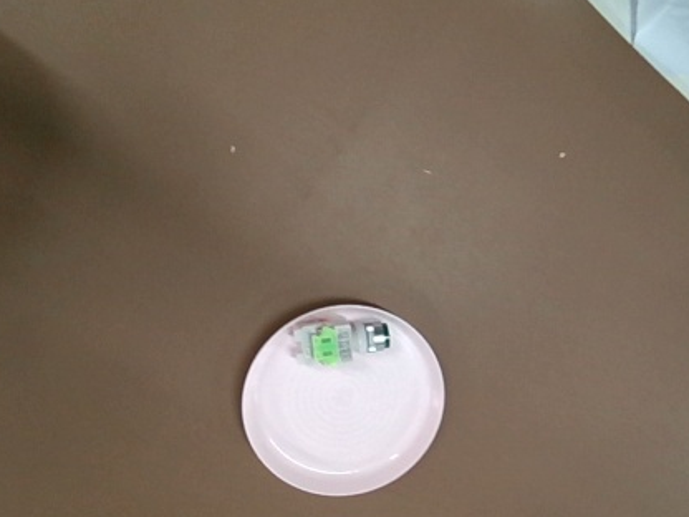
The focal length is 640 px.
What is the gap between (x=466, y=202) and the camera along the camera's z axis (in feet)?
1.910

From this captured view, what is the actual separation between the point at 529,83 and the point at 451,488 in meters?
0.393

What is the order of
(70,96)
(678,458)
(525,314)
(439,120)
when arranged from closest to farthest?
1. (70,96)
2. (439,120)
3. (525,314)
4. (678,458)

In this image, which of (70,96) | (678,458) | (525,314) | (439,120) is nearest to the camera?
(70,96)

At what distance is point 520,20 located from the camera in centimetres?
56.4

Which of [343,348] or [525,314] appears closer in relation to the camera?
[343,348]

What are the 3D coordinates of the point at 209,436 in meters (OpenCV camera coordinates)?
(-0.122, 0.163, 0.583)

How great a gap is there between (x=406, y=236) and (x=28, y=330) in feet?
1.085

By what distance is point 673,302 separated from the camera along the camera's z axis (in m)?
0.624

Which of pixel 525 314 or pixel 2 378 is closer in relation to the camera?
pixel 2 378

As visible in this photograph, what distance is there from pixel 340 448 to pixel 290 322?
131 millimetres

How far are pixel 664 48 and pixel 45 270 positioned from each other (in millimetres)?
595

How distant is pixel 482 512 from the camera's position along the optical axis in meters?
0.631

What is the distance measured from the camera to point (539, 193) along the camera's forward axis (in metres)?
0.589

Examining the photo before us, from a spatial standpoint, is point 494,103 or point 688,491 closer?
point 494,103

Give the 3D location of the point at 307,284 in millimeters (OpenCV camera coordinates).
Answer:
(-32, 24, 575)

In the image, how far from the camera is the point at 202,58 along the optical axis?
537 millimetres

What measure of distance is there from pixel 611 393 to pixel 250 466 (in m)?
0.368

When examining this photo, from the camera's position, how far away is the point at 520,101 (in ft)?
1.887

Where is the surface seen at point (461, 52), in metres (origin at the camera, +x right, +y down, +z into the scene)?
(0.102, -0.177, 0.562)

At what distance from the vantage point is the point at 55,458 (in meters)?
0.568

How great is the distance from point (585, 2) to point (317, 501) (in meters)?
0.521

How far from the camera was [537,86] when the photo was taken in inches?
22.64
